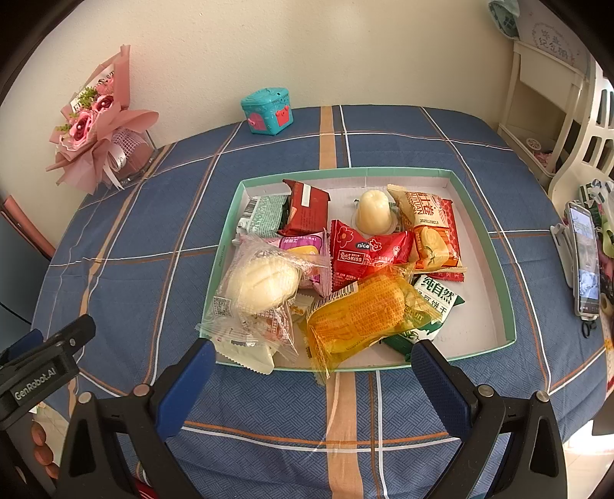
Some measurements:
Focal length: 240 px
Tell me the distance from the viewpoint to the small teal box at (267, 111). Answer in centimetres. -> around 35.5cm
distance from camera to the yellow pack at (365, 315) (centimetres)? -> around 14.8cm
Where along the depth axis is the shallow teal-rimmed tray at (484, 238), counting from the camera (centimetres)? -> around 20.6cm
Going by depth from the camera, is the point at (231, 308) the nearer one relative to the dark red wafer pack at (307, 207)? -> yes
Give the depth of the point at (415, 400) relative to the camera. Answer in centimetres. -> around 16.3cm
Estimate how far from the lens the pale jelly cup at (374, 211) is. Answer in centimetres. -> around 20.2cm
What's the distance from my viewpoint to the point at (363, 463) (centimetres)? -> around 14.1cm
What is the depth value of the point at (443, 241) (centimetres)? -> around 18.4cm
